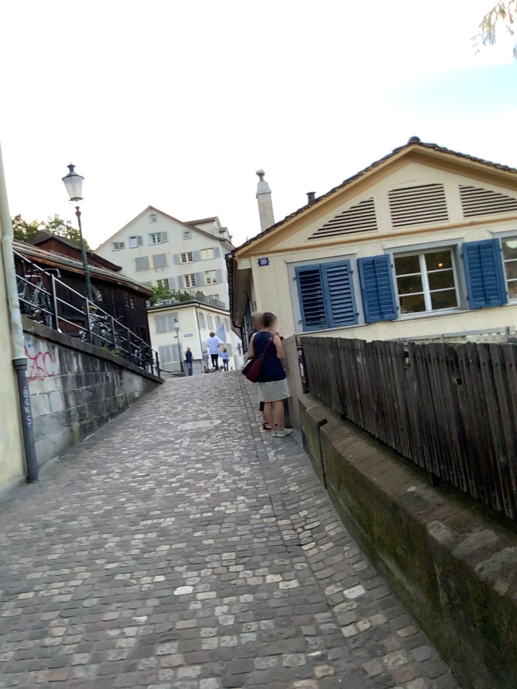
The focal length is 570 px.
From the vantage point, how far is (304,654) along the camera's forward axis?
249cm

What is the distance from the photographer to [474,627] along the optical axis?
1875 millimetres

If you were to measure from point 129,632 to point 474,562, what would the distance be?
5.81 feet

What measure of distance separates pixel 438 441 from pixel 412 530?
406 millimetres

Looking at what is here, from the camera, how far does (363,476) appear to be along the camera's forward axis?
310 centimetres

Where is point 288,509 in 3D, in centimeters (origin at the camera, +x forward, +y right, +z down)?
(438, 24, 132)

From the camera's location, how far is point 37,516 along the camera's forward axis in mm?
4816

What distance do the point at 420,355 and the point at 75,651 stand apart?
210cm

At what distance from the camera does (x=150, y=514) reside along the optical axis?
181 inches

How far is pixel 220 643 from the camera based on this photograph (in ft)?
8.62

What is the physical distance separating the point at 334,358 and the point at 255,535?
1.36 meters

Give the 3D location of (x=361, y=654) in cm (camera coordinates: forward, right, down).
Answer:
(243, 44, 135)

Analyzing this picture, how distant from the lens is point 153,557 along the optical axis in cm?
371

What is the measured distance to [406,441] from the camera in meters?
2.86

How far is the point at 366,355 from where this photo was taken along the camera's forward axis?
331cm

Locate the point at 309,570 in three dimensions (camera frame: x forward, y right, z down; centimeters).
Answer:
(326, 30, 134)
